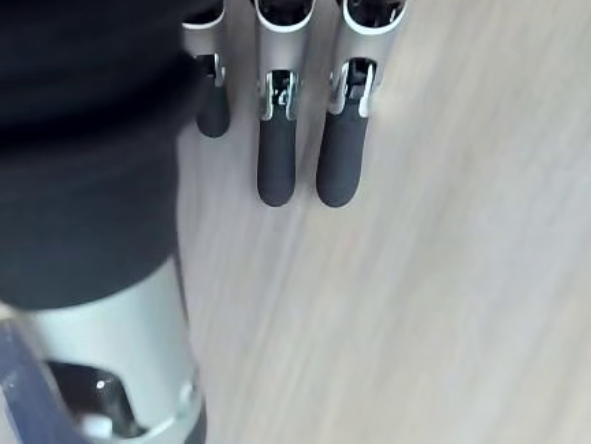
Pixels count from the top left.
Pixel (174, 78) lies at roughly 1.9 inches from the camera.
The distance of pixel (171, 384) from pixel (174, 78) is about 1.8 inches.
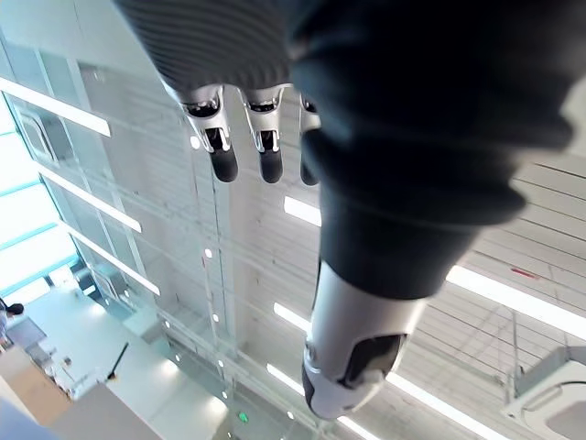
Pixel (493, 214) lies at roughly 1.8 inches from the camera.
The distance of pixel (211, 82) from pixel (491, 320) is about 88.3 inches.
